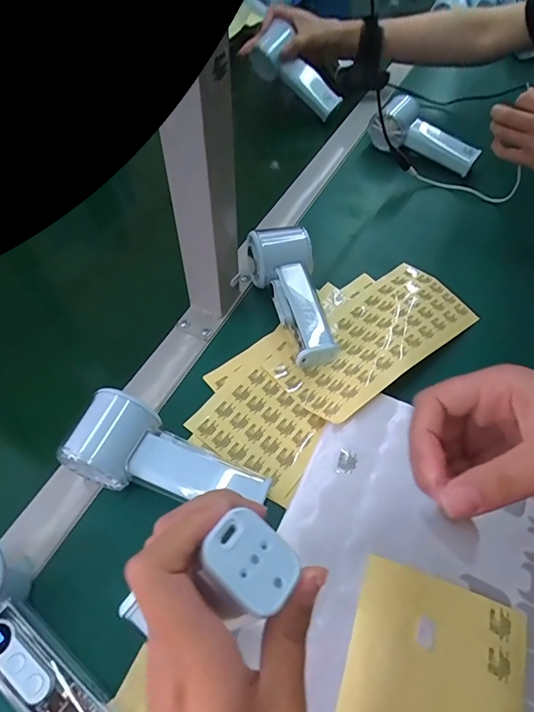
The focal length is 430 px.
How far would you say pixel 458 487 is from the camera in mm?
192

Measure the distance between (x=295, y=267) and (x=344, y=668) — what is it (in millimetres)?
324

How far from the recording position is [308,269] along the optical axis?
436 mm

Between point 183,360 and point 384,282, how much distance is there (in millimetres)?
232

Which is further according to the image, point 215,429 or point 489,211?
point 489,211

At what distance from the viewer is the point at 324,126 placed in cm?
67.5

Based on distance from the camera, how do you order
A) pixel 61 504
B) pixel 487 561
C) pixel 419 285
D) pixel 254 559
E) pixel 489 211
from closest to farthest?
pixel 254 559, pixel 487 561, pixel 61 504, pixel 419 285, pixel 489 211

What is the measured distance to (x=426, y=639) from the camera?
260mm

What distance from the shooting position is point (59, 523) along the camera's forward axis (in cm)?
33.3

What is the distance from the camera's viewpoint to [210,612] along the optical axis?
161 millimetres

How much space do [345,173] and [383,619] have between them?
1.785ft

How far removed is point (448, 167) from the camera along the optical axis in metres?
0.583

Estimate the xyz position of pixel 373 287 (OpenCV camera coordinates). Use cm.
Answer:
(11.5, -7.4, 46.5)

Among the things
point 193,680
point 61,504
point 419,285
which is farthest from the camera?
point 419,285

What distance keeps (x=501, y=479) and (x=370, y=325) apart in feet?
0.836

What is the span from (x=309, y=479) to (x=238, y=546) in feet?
0.533

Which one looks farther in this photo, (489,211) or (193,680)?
(489,211)

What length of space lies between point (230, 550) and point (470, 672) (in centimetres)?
19.0

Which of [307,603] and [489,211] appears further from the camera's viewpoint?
[489,211]

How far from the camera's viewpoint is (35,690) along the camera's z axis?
0.765ft

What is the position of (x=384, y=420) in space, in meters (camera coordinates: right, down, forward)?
(0.096, 0.053, 0.351)

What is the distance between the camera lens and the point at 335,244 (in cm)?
51.3

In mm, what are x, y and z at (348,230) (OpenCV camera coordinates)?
(96, -149, 510)
